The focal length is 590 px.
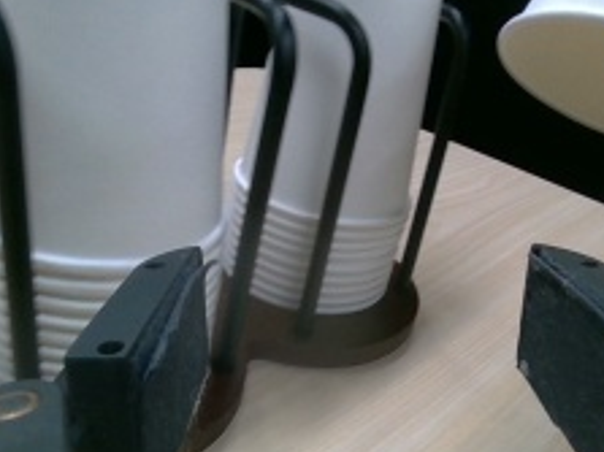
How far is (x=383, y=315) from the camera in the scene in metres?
0.247

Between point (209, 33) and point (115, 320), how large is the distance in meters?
0.093

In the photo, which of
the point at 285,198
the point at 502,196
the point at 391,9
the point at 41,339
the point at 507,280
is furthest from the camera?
the point at 502,196

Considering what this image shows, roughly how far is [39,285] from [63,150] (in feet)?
0.117

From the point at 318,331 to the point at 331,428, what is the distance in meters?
0.041

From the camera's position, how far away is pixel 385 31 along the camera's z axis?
19.9cm

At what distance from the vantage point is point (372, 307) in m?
0.250

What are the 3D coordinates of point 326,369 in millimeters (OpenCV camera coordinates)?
(10, 56, 227)

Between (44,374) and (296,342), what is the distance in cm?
9.2

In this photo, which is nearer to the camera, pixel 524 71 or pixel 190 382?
pixel 190 382

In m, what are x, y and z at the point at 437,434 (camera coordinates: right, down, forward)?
(0.048, 0.075, 0.206)

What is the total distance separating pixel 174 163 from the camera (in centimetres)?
15.0

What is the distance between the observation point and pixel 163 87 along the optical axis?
141 mm

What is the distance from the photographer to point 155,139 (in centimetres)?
14.4

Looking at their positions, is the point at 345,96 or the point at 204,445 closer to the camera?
the point at 204,445

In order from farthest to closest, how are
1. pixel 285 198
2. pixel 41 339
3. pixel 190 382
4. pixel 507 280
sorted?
pixel 507 280, pixel 285 198, pixel 41 339, pixel 190 382

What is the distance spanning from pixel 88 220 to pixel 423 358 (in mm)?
155

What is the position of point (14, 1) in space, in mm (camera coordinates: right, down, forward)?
(-61, -48, 127)

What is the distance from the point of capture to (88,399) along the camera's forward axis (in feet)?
0.221

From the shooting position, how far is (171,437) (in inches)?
3.18

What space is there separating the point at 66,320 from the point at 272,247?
0.302 ft

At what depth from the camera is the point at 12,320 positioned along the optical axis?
0.447 ft
